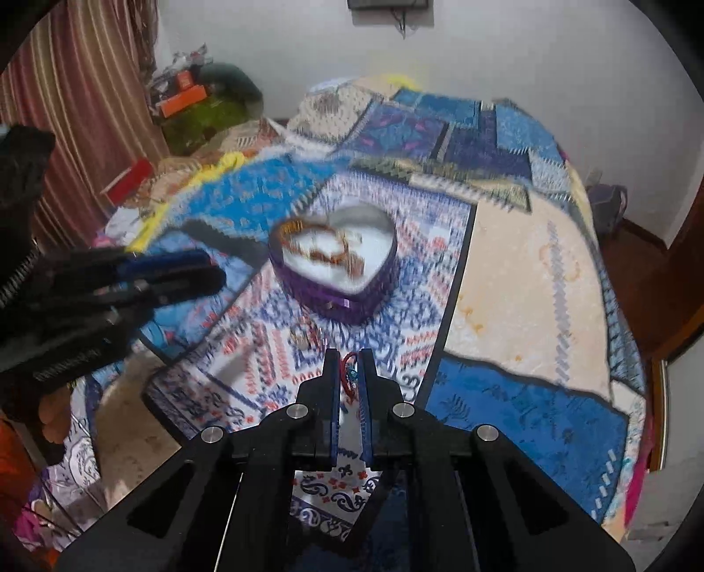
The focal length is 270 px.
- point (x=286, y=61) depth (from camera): 116.5 centimeters
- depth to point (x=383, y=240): 20.9 centimeters
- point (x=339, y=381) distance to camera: 9.5 centimeters
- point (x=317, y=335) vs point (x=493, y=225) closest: point (x=317, y=335)
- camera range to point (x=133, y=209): 70.3 centimeters
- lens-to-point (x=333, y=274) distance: 18.6 centimeters
